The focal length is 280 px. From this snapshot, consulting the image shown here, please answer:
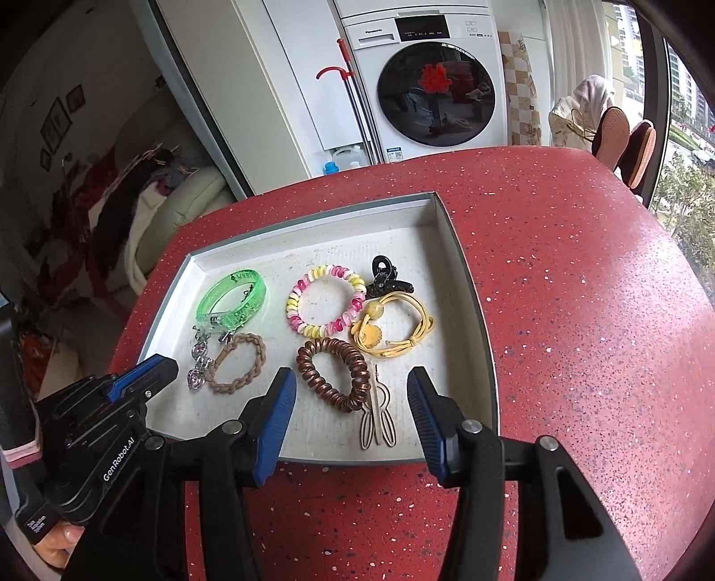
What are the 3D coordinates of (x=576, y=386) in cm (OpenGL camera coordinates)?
(14.8, -5.3, -12.8)

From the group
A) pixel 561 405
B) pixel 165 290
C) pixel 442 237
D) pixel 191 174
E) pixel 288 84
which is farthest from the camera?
pixel 191 174

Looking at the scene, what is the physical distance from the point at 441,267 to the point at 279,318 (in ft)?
0.462

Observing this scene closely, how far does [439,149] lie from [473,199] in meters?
1.001

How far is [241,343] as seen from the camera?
0.222 metres

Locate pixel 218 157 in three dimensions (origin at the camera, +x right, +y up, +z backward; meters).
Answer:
(-0.528, 0.590, -0.896)

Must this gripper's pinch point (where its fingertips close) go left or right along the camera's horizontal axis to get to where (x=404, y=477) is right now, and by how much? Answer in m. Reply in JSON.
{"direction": "right", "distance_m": 0.030}

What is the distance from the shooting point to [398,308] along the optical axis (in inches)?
7.94

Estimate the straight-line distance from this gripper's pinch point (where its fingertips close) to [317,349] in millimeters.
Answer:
66

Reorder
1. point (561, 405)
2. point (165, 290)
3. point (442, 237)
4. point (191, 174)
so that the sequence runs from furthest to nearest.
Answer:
1. point (191, 174)
2. point (165, 290)
3. point (442, 237)
4. point (561, 405)

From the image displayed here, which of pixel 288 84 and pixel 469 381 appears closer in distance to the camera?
pixel 469 381

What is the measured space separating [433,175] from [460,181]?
0.124ft

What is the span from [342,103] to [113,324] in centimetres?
155.4

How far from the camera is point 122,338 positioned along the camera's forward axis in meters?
0.308

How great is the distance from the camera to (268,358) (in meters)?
0.206

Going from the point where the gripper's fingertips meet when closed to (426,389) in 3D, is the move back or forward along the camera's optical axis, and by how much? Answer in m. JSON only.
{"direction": "back", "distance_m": 0.032}

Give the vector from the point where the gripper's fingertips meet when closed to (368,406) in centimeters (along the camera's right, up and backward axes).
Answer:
(1.0, -2.6, -3.3)

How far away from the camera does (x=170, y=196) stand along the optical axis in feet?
2.677

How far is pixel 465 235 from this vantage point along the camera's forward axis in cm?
23.2

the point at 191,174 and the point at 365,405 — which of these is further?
the point at 191,174

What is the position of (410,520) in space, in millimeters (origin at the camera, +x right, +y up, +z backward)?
(34, -121, -117)

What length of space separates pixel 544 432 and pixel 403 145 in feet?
4.008

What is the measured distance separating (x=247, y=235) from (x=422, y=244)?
177 mm

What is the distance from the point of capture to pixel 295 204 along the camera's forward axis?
35.4 cm

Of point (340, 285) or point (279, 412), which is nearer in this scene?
point (279, 412)

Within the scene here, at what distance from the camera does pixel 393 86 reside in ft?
2.722

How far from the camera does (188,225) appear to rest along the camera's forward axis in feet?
1.466
